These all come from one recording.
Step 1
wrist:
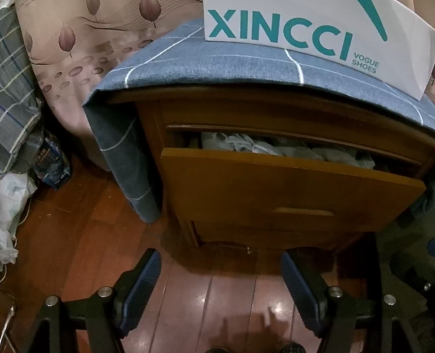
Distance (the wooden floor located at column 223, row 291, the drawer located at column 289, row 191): 35.6 cm.
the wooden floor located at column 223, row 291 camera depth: 45.2 cm.
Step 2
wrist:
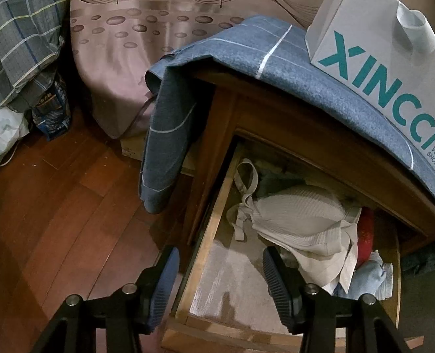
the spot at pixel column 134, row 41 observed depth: 40.8 cm.
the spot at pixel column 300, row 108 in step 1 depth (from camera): 18.2 cm.
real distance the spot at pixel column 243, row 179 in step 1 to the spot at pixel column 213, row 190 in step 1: 4.4 cm.
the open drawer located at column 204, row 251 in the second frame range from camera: 19.3 cm.
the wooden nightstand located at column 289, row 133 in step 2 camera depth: 17.8 cm.
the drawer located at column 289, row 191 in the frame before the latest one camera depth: 23.0 cm.
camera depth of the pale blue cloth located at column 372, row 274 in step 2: 24.7 cm.
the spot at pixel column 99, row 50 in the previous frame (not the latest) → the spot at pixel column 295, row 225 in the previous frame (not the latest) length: 63.2 cm.
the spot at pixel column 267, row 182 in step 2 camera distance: 32.1 cm.
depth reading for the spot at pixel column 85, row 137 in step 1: 54.9 cm.
